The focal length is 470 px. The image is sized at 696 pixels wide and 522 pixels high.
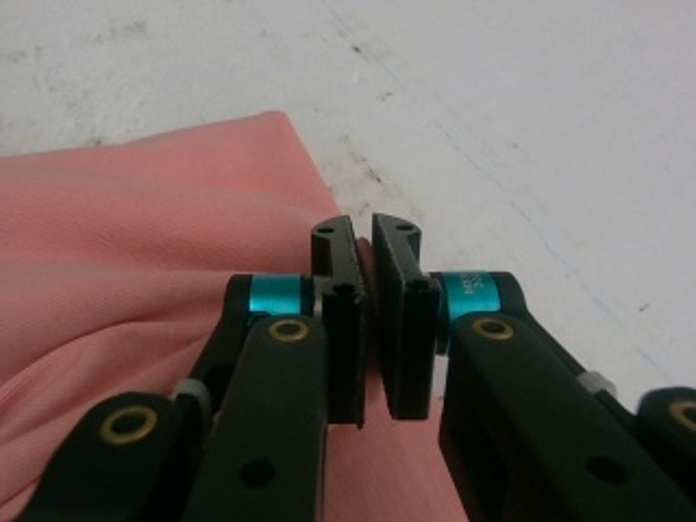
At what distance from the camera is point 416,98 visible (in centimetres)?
20.3

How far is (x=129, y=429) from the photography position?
57 mm

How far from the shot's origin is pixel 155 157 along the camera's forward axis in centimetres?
16.2

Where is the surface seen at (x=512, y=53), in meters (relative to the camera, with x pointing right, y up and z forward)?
(0.077, 0.098, 0.227)

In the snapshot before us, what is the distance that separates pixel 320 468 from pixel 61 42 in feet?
0.730

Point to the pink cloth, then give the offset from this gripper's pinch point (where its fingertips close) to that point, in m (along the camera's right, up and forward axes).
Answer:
(51, 327), offset (-0.074, -0.010, -0.002)

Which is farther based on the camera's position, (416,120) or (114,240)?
(416,120)

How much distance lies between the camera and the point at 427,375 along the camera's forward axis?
8.4 cm

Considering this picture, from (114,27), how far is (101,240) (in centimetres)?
12.8

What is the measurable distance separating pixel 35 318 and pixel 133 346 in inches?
0.93

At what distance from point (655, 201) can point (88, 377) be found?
20.4 cm

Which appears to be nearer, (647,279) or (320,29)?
(647,279)

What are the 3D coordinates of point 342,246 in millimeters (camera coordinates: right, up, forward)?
(-1, 3, 98)

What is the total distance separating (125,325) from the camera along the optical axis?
0.120m

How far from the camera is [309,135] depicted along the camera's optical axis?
184 millimetres

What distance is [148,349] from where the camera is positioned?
11.9 cm

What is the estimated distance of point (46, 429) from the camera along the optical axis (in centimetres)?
9.7

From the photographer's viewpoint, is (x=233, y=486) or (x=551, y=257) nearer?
(x=233, y=486)
